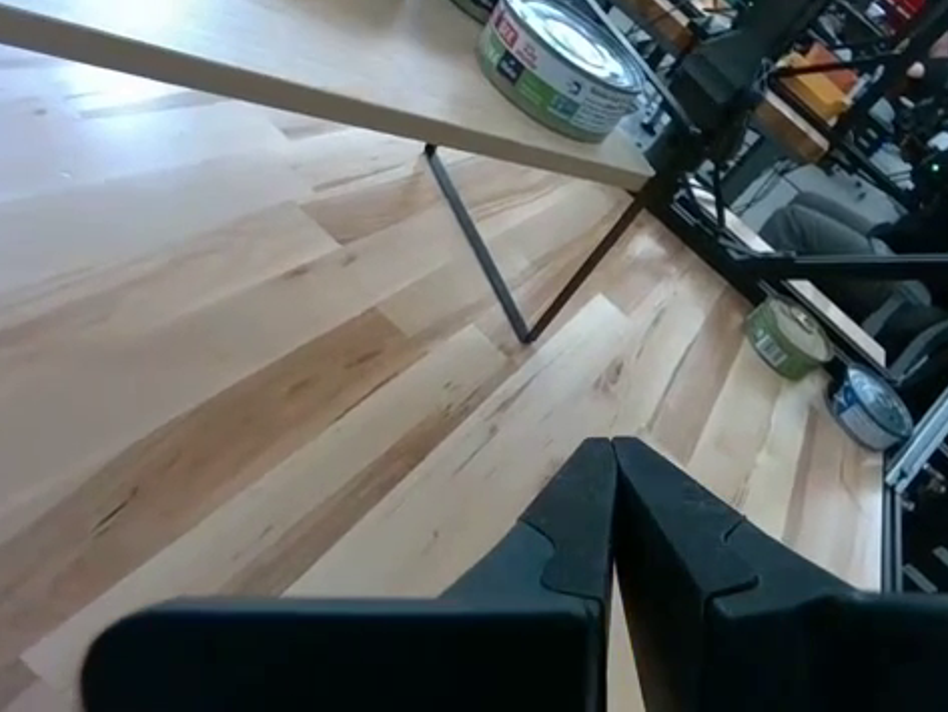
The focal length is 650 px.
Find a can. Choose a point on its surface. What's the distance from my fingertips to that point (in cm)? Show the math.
Where the fingertips would meet: pixel (618, 470), depth: about 11.0 cm
Can: pixel (782, 329), depth: about 63.0 cm
Forward = object depth - fingertip depth = 63.0 - 11.0 = 52.0 cm
Right of the fingertips: about 20.8 cm
Down from the fingertips: about -4.5 cm
Straight-line distance = sqrt(forward^2 + right^2 + down^2) = sqrt(52.0^2 + 20.8^2 + (-4.5)^2) = 56.2 cm
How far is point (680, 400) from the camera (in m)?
0.510
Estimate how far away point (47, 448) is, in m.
0.246
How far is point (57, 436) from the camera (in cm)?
25.0
